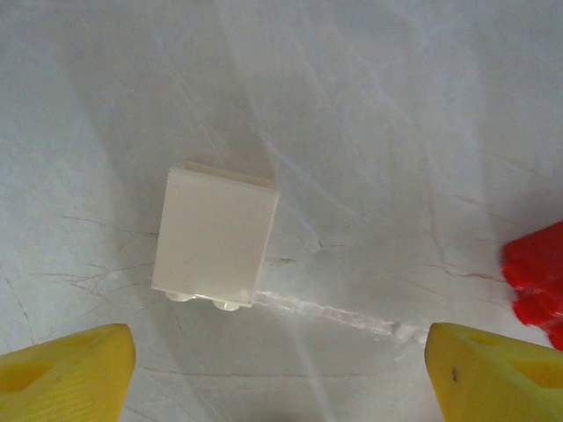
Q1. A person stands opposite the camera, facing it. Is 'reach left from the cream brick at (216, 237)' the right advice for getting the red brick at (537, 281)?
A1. yes

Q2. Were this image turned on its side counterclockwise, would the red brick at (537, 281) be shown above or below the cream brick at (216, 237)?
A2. above

